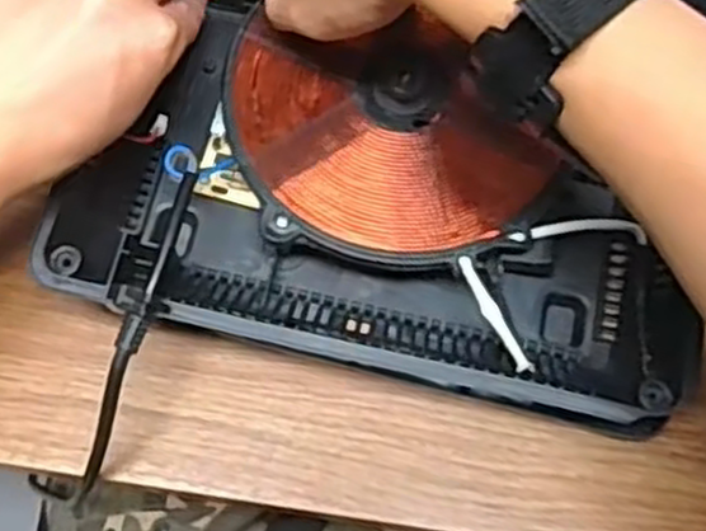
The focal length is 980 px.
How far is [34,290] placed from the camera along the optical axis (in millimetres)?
455

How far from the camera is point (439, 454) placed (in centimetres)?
44.0

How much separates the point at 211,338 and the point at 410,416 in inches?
3.80

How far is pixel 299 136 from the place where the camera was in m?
0.425

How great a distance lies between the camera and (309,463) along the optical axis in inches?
17.20

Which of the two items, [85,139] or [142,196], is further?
[142,196]

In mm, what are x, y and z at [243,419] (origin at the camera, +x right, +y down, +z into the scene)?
(-49, 68, 441)

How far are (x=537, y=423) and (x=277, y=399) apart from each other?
11.6 cm

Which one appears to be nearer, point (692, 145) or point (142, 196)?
point (692, 145)

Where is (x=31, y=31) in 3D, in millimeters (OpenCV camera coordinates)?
(-119, -87, 351)

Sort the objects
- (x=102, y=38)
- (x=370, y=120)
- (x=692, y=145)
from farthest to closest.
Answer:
(x=370, y=120)
(x=102, y=38)
(x=692, y=145)

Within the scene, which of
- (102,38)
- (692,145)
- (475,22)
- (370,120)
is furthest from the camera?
(370,120)

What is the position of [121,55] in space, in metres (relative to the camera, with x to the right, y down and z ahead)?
(-0.088, -0.079, 0.360)

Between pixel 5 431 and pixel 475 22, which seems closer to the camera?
pixel 475 22

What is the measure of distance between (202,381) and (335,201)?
0.340ft

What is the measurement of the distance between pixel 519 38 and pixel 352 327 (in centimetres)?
18.4

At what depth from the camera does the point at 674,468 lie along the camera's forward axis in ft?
1.447

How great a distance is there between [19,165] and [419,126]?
17.3cm

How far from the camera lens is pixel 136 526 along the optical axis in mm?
584

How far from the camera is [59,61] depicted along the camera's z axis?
0.351 m

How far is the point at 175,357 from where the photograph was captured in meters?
0.447

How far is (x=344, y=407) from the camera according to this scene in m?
0.445

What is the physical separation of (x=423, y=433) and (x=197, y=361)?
0.106m
